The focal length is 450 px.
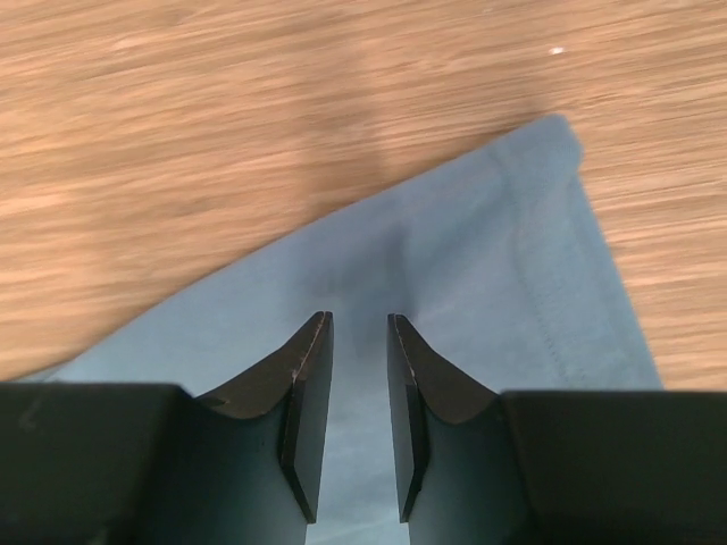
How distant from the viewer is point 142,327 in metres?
0.185

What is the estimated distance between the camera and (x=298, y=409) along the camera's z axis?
82 millimetres

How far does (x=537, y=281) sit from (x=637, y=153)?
0.055 metres

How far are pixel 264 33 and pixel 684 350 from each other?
0.194 metres

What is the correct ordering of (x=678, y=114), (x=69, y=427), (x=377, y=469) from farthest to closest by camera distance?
(x=377, y=469)
(x=678, y=114)
(x=69, y=427)

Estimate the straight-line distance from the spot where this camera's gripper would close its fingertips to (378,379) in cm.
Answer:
3.7

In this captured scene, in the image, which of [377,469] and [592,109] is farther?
[377,469]

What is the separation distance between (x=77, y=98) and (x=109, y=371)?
0.113 metres

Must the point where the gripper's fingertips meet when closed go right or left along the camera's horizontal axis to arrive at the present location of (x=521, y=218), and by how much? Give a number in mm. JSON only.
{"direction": "right", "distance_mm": 59}

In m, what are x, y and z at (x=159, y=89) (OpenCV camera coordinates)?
(-0.079, -0.070, 0.169)

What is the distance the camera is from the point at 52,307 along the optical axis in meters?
0.188

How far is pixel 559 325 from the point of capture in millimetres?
165

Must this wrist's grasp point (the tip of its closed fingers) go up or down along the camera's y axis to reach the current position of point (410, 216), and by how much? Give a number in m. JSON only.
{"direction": "up", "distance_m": 0.038}

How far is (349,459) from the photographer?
18.1 centimetres

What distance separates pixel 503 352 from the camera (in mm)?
169

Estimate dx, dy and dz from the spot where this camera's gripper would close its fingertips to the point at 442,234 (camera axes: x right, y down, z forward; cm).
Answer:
(3.1, -3.2, 1.4)

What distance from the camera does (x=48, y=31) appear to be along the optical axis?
0.556ft

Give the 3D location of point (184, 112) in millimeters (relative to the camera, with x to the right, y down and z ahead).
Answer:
(-69, -61, 169)

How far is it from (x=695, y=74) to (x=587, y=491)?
17.1cm

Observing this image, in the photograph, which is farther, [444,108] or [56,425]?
[444,108]

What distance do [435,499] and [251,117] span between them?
146 millimetres

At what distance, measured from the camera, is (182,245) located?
0.583 ft

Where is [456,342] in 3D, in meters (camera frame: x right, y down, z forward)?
(0.035, 0.027, 0.170)

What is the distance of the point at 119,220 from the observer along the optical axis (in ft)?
0.589

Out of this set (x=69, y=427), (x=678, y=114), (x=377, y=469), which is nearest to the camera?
(x=69, y=427)

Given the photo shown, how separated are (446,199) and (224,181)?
3.36 inches

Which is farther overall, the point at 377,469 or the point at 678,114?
the point at 377,469
